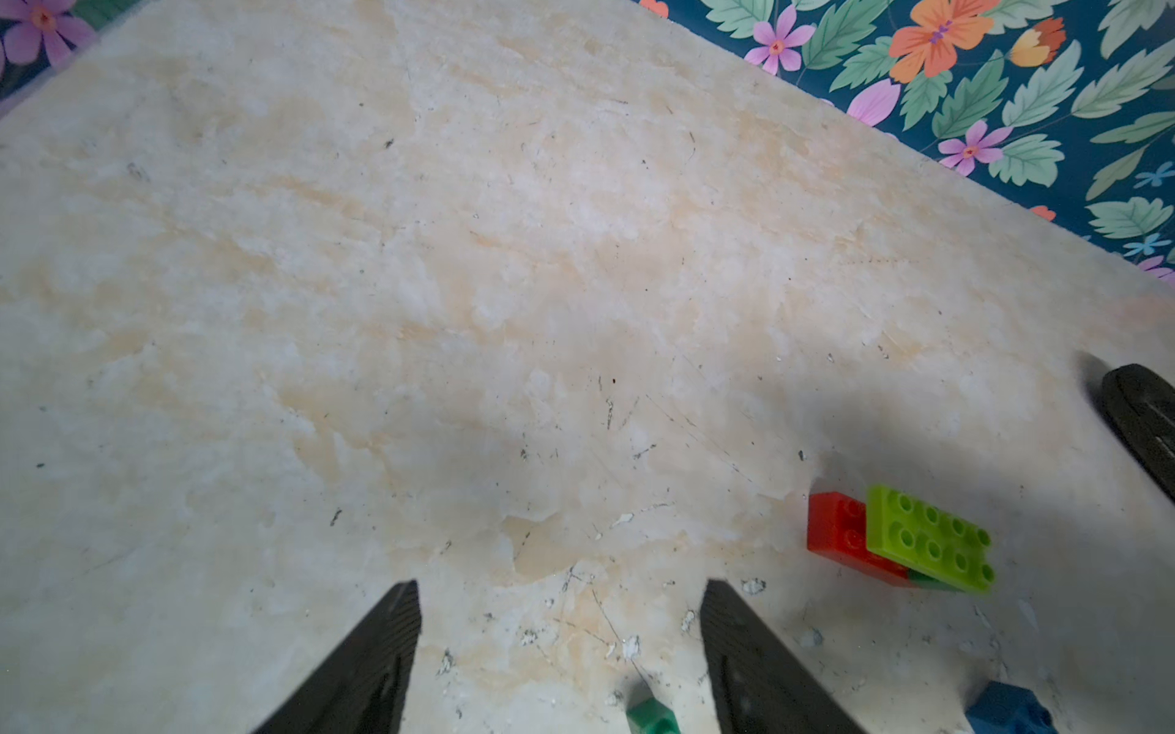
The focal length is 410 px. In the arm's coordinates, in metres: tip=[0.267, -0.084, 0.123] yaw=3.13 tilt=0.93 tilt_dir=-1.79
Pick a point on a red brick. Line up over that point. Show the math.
Red brick: at (833, 531)
Where the gripper would land: (503, 586)
Offset right in the image ≈ 0.180 m
Offset up in the image ≈ 0.025 m
Image right, in the arm's axes = (cos(yaw), sin(yaw)) = (cos(3.13), sin(3.13)) = (-1.000, 0.012)
Image up, in the arm's axes = (-sin(yaw), cos(yaw)) = (-0.012, -1.000)
Move = offset right × image right + offset up × image up = 0.180 × (-1.000, 0.012) + 0.025 × (-0.012, -1.000) = (-0.180, -0.023) m
New position = tip + move = (0.267, -0.084) + (-0.180, -0.023) = (0.087, -0.107) m
Distance to move = √((-0.180)² + (-0.023)²) = 0.181 m
Lined up to begin with (within 0.02 m)? 0.181 ≥ 0.02, so no
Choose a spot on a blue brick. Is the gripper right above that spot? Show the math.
Blue brick: at (1008, 708)
Where the gripper would land: (503, 586)
Offset right in the image ≈ 0.276 m
Offset up in the image ≈ -0.057 m
Image right, in the arm's axes = (cos(yaw), sin(yaw)) = (cos(3.13), sin(3.13)) = (-1.000, 0.012)
Image up, in the arm's axes = (-sin(yaw), cos(yaw)) = (-0.012, -1.000)
Move = offset right × image right + offset up × image up = 0.276 × (-1.000, 0.012) + (-0.057) × (-0.012, -1.000) = (-0.275, 0.060) m
New position = tip + move = (0.267, -0.084) + (-0.275, 0.060) = (-0.008, -0.024) m
Distance to move = √((-0.275)² + 0.060²) = 0.281 m
Lined up (within 0.02 m)? 0.281 ≥ 0.02, so no
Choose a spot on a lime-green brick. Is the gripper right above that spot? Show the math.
Lime-green brick: at (928, 545)
Where the gripper would land: (503, 586)
Offset right in the image ≈ 0.205 m
Offset up in the image ≈ 0.017 m
Image right, in the arm's axes = (cos(yaw), sin(yaw)) = (cos(3.13), sin(3.13)) = (-1.000, 0.012)
Image up, in the arm's axes = (-sin(yaw), cos(yaw)) = (-0.012, -1.000)
Move = offset right × image right + offset up × image up = 0.205 × (-1.000, 0.012) + 0.017 × (-0.012, -1.000) = (-0.205, -0.015) m
New position = tip + move = (0.267, -0.084) + (-0.205, -0.015) = (0.062, -0.099) m
Distance to move = √((-0.205)² + (-0.015)²) = 0.206 m
Lined up (within 0.02 m)? 0.206 ≥ 0.02, so no
